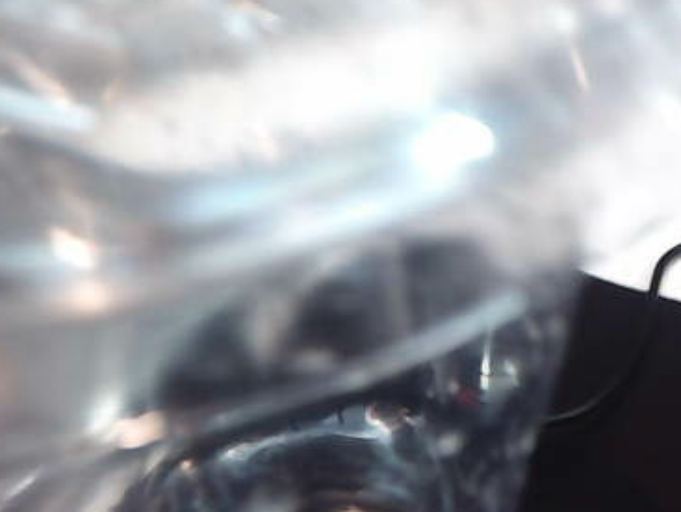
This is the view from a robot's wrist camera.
> How far does the camera sit from the point at column 457, row 396? (Unit: mm) Answer in JSON.
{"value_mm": 208}
> How far does the camera sit from the point at column 615, row 47? (Unit: mm) Answer in JSON.
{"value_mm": 361}
> How far does the camera sit from the point at column 487, row 403? (Unit: mm) Answer in JSON.
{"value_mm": 207}
> How far does the camera sit from the point at column 479, row 364? (Unit: mm) Answer in JSON.
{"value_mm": 218}
